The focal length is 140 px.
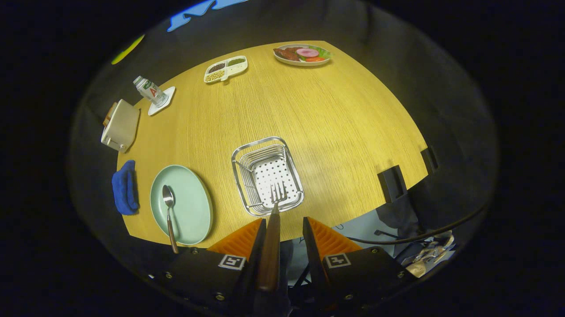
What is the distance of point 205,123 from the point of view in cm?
32.4

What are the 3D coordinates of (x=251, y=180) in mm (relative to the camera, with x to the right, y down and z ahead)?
(-56, 47, 255)

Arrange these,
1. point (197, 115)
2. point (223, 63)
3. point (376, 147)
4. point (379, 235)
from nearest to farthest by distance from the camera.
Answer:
1. point (376, 147)
2. point (197, 115)
3. point (223, 63)
4. point (379, 235)

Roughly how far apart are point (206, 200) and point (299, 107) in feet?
1.028

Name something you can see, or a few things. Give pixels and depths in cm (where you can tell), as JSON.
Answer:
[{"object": "wire holder", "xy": [267, 175]}, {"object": "green plate", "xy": [187, 205], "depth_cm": 24.9}, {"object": "bottle", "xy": [149, 89]}, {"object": "fork", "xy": [273, 229]}, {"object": "beige box", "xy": [120, 125]}, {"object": "wooden table", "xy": [335, 118], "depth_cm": 30.8}]

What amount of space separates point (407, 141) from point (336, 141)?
23.0cm

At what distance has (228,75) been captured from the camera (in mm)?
369

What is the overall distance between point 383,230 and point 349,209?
3.558 feet

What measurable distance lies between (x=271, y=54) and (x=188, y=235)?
0.732m

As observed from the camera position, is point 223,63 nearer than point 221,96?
No

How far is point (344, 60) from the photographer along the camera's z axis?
39.7 centimetres

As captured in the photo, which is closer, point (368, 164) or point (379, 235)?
point (368, 164)

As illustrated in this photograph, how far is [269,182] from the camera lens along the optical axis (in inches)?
10.17

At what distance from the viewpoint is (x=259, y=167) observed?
269 mm

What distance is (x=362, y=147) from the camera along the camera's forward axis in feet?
0.911

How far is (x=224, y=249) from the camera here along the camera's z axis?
7.6cm

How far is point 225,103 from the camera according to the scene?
0.341m

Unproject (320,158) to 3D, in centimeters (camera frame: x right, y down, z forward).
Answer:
(7.5, -0.1, 27.5)
